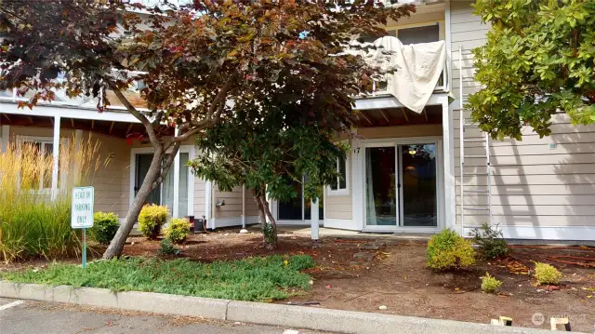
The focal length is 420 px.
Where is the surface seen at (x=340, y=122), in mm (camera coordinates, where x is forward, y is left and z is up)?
(6602, -675, 697)

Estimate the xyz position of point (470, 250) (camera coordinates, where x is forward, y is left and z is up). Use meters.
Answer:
(5.54, -2.27, -1.10)

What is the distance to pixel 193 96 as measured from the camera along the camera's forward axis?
7.66m

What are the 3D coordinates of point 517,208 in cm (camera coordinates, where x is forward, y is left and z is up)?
(856, -446, -85)

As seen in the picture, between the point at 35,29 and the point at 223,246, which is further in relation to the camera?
the point at 223,246

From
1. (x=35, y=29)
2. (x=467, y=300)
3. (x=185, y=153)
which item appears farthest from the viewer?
(x=185, y=153)

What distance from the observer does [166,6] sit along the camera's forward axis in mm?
6883

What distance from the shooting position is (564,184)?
27.3ft

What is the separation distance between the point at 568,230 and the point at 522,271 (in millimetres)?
3107

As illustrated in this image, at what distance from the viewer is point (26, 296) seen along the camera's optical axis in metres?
5.14

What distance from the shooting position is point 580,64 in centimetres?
480

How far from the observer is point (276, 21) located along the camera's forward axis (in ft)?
16.7

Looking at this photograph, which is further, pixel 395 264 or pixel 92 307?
pixel 395 264

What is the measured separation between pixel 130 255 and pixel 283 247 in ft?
9.10

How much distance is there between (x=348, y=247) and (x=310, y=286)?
3.08 metres

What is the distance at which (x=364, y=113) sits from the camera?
998cm

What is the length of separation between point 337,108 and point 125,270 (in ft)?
12.3

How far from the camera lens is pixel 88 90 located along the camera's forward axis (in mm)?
6387

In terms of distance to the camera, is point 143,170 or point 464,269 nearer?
point 464,269

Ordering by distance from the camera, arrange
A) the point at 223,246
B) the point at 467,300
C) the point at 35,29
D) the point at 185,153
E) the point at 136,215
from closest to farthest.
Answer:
the point at 467,300
the point at 35,29
the point at 136,215
the point at 223,246
the point at 185,153

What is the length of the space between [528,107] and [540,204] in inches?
154

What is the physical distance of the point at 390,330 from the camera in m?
3.75

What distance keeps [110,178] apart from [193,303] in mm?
9061
